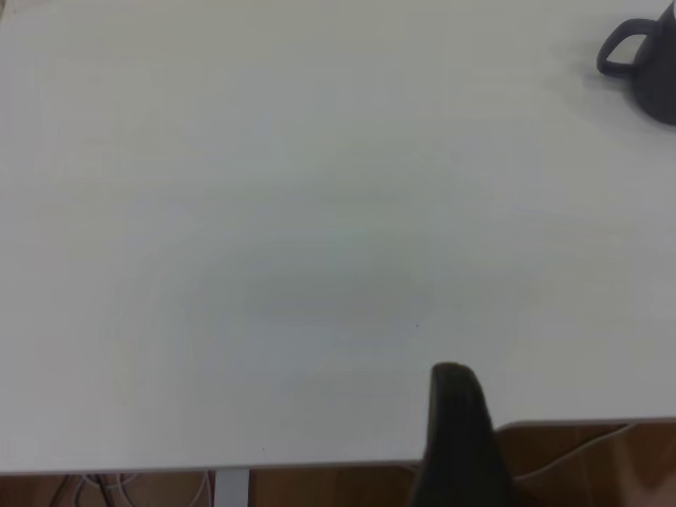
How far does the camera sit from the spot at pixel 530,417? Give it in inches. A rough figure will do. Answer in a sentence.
In this image, the depth of the spot at pixel 530,417 is roughly 18 in.
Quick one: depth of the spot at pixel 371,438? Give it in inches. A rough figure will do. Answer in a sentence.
The z-distance from the camera to the spot at pixel 371,438 is 18 in.
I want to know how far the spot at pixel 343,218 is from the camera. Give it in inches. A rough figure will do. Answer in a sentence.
The range from the camera to the spot at pixel 343,218 is 21 in.
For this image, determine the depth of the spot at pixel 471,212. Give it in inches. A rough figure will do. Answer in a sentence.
The distance from the camera to the spot at pixel 471,212 is 21 in.
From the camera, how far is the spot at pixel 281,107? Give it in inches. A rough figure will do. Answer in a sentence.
The spot at pixel 281,107 sits 23 in from the camera.
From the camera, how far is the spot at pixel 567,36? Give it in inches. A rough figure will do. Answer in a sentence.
In camera coordinates, the spot at pixel 567,36 has a depth of 25 in.
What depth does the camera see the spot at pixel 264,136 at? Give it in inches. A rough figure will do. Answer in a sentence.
The spot at pixel 264,136 lies at roughly 23 in from the camera.
